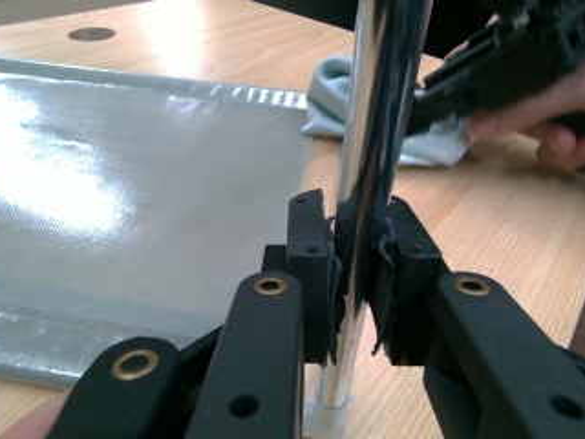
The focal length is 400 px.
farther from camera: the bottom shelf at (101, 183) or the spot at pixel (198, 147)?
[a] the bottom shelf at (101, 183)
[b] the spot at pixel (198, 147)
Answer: [b]
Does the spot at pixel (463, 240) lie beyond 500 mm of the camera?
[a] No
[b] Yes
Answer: [a]
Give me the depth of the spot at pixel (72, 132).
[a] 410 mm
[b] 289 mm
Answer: [b]
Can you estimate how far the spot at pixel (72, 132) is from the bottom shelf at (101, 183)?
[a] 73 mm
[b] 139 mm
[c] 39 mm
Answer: [a]
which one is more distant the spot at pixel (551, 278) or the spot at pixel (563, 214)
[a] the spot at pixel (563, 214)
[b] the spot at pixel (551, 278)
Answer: [a]
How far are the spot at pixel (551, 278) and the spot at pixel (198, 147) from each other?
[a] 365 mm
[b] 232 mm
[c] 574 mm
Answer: [b]
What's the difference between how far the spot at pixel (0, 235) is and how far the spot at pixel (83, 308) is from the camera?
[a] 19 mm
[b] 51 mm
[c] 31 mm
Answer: [c]
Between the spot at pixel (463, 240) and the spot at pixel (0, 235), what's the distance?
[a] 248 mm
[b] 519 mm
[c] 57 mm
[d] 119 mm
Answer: [a]
